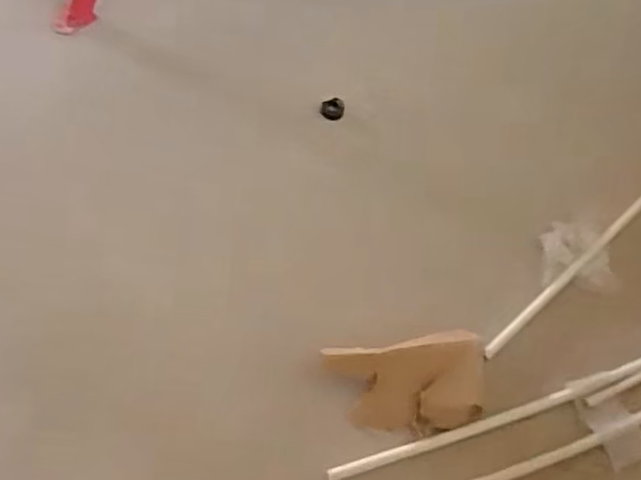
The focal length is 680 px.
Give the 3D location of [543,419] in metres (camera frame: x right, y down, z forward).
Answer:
(0.433, 0.349, 1.313)

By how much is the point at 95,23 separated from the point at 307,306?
0.96 meters

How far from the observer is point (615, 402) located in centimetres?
134.0

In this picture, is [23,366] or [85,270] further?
[85,270]

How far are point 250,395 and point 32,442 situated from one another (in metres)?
0.41

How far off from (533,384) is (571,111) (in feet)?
3.83

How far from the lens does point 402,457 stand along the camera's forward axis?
1.24 m

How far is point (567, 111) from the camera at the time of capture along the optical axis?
220.1cm

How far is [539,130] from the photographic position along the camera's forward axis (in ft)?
7.41

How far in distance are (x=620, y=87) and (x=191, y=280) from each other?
1.50 meters

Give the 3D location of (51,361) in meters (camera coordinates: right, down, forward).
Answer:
(-0.535, 0.241, 1.343)

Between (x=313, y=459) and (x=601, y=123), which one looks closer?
(x=313, y=459)

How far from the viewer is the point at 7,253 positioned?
147.2 cm

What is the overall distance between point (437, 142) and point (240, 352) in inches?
47.92

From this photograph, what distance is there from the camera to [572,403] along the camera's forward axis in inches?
52.50

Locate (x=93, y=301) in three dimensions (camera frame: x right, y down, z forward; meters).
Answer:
(-0.495, 0.134, 1.474)

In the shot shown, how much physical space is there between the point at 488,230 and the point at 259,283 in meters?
0.56

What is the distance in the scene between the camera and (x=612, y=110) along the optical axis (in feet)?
7.00

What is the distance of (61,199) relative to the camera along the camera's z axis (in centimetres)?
162.3

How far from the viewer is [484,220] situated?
1637 millimetres

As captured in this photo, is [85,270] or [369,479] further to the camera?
[85,270]

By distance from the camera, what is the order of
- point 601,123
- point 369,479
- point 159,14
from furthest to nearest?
point 601,123, point 159,14, point 369,479

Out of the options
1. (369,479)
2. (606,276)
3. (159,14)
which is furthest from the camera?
(159,14)
